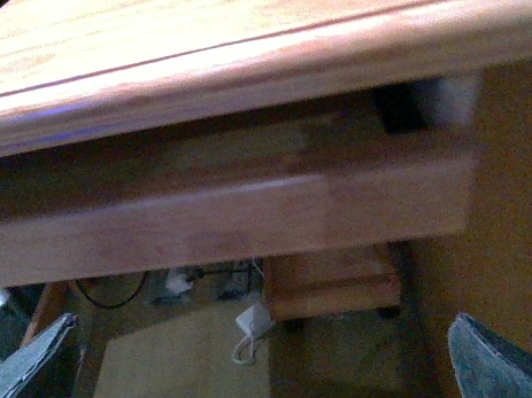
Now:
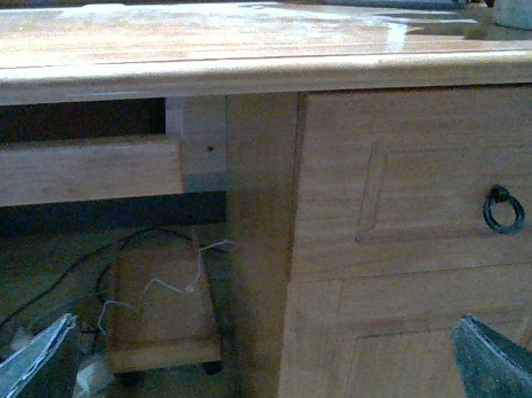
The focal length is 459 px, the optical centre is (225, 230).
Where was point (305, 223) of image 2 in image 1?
out of view
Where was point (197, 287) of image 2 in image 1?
hidden
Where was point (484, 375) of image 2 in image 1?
on the gripper
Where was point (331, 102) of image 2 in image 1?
out of view
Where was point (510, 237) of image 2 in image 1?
out of view
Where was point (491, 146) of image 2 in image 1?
out of view
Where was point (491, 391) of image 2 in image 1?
on the gripper
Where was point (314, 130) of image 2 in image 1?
out of view
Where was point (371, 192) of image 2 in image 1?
out of view
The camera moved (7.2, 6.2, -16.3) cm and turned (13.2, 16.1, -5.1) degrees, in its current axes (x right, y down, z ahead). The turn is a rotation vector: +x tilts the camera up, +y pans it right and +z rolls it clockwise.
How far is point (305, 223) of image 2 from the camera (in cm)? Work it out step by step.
Same point in image 1: out of view, so can't triangulate
Estimated depth: about 42.9 cm
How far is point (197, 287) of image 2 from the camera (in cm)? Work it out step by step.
Same point in image 1: hidden, so can't triangulate
Estimated depth: about 117.2 cm
